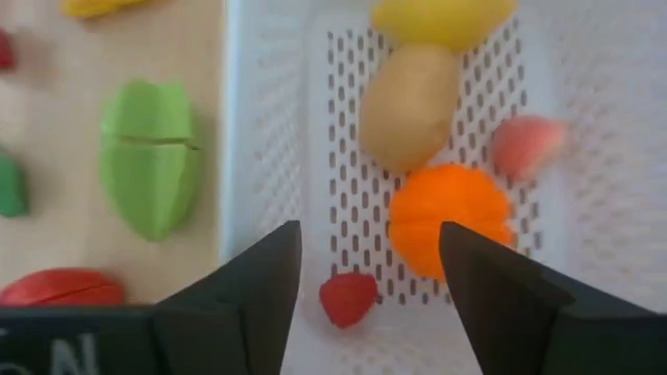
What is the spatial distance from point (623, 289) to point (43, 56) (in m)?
0.335

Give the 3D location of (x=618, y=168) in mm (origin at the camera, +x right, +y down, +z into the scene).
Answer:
(125, -8, 146)

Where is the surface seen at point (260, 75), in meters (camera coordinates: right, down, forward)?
(-0.041, -0.064, 0.195)

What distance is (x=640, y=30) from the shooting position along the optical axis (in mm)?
130

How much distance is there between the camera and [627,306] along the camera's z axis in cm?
6.2

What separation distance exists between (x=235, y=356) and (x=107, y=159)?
0.146 metres

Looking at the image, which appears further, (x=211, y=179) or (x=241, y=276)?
(x=211, y=179)

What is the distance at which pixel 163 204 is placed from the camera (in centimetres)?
16.1

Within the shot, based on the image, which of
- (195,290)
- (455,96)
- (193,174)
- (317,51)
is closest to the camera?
(195,290)

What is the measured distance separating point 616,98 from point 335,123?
12.7 centimetres

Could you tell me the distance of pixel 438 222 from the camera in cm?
14.2

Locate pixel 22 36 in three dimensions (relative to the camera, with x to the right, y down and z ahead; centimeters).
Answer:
(-19.3, -9.3, 21.1)

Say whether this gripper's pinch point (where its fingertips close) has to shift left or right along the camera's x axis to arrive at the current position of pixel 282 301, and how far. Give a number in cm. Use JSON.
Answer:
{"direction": "left", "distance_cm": 2.3}

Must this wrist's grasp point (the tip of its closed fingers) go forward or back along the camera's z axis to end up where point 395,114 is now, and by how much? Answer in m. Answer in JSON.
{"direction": "forward", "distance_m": 0.039}

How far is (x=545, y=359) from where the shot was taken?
2.42 inches

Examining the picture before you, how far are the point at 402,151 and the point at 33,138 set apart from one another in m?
0.216

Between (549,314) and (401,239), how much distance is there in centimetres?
9.2

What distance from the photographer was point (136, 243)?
7.41 inches

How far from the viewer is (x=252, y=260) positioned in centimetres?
7.4

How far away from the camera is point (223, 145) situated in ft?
0.630

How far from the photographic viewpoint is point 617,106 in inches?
5.63

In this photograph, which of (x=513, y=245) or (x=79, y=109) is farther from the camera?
(x=79, y=109)

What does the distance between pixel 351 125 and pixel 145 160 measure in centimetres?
10.3

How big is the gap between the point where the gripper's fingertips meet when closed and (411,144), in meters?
0.060

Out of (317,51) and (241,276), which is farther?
(317,51)

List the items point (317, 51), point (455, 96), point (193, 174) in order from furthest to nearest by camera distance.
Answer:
point (317, 51), point (193, 174), point (455, 96)

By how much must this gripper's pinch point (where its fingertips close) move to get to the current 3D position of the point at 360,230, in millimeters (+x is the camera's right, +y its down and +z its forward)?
(4, 5, 69)
